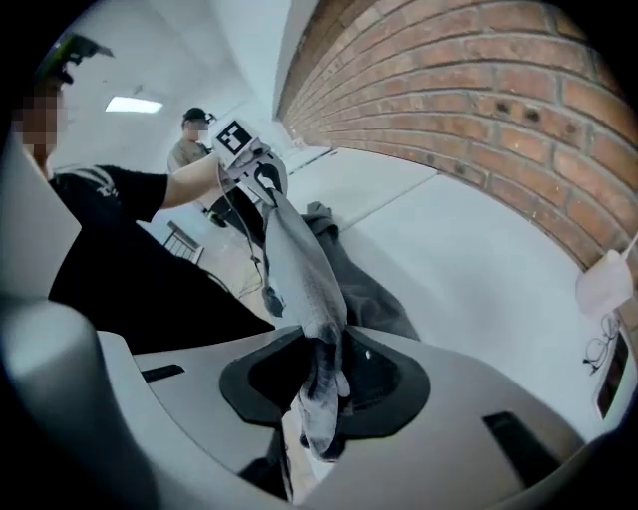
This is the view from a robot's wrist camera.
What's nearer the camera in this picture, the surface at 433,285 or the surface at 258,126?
The surface at 433,285
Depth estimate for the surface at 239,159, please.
25.2 cm
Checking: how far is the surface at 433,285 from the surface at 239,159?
43.3 cm
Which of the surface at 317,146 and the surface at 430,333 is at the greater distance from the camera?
The surface at 317,146
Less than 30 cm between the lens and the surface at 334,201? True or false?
False
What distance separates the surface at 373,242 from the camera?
33.1 cm
